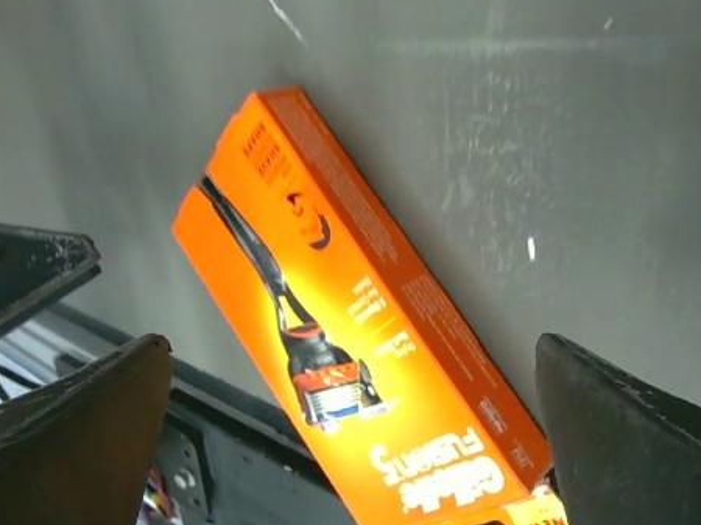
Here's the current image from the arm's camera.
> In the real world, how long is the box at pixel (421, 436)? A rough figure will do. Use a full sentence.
In real life, the box at pixel (421, 436) is about 18 centimeters long.
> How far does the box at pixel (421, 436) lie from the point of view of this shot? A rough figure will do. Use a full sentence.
The depth at the box at pixel (421, 436) is 23 centimeters.
